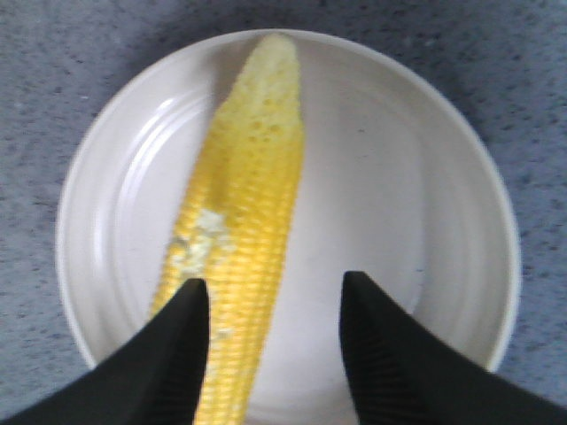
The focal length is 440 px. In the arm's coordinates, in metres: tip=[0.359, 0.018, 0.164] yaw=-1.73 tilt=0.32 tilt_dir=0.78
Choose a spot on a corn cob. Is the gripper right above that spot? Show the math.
Corn cob: at (243, 220)
Going straight down, the gripper lands at: (315, 226)
Offset right in the image ≈ -0.022 m
Offset up in the image ≈ 0.009 m
Image right, in the arm's axes = (cos(yaw), sin(yaw)) = (cos(-1.73), sin(-1.73)) = (-0.159, -0.987)
Image up, in the arm's axes = (-sin(yaw), cos(yaw)) = (0.987, -0.159)
Move = offset right * image right + offset up * image up = -0.022 * (-0.159, -0.987) + 0.009 * (0.987, -0.159) = (0.012, 0.020) m
Goal = tip + move = (0.359, 0.018) + (0.012, 0.020) = (0.371, 0.038) m
Length of the move = sqrt(0.012^2 + 0.020^2) = 0.023 m
Lined up (within 0.02 m)? 0.023 >= 0.02, so no
